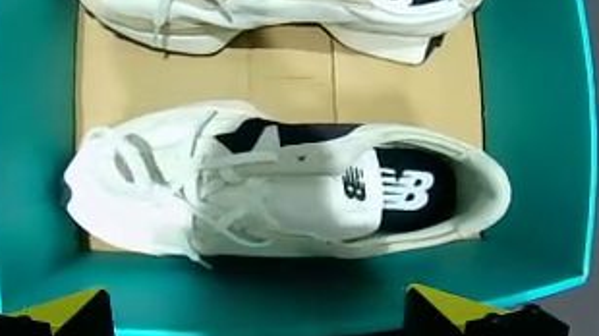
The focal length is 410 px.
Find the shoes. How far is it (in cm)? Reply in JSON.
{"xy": [288, 188], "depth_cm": 22.8}
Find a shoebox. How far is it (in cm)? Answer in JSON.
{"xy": [28, 89], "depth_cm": 22.6}
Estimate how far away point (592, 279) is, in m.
0.356
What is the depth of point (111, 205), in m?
0.245
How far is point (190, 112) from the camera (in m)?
0.267
